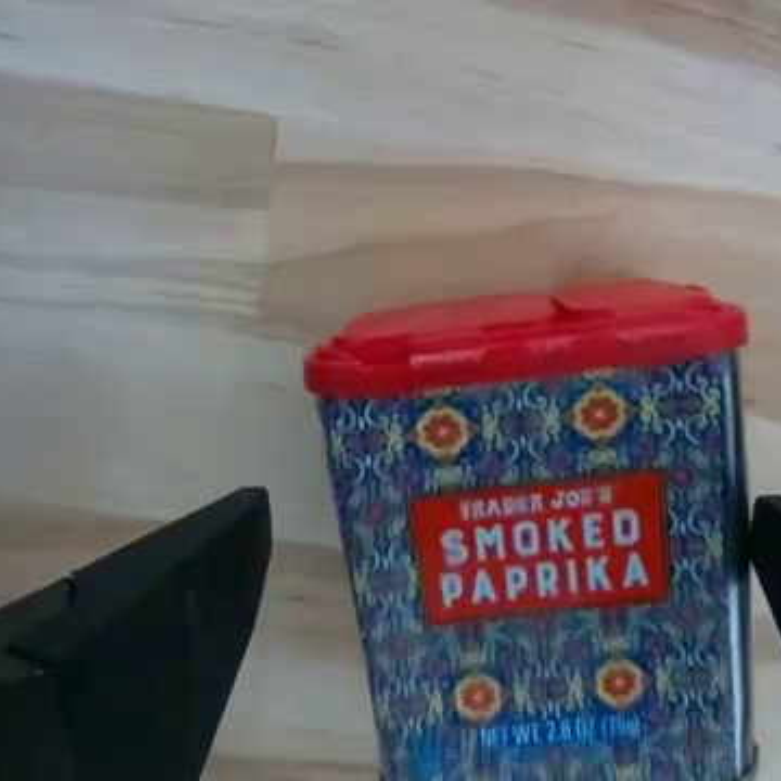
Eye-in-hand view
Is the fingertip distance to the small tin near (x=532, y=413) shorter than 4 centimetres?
yes

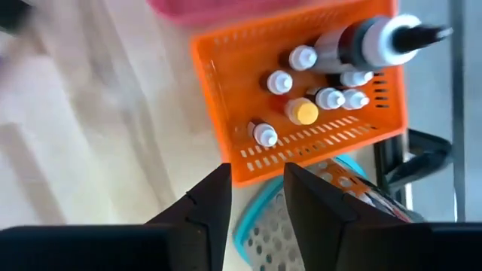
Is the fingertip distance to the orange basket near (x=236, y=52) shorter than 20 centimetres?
yes

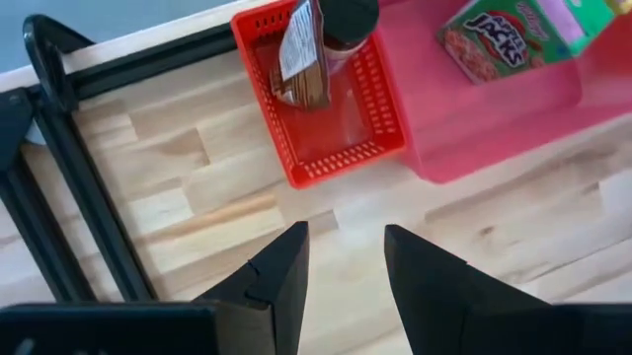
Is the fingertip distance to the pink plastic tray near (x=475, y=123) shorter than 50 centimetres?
yes

